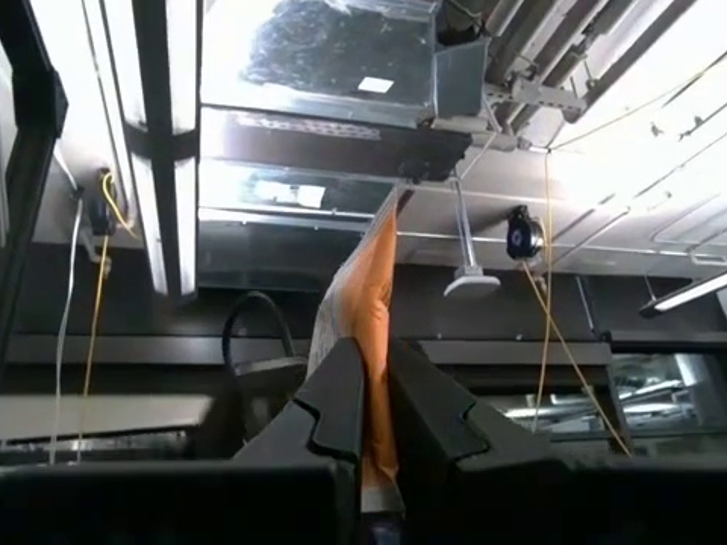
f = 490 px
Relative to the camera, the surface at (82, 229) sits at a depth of 3.08 meters.
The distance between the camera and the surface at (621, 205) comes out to 3.43 meters.
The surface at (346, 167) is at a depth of 2.25 meters.
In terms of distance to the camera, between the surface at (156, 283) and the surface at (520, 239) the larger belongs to the surface at (520, 239).
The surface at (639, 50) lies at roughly 2.08 meters from the camera.
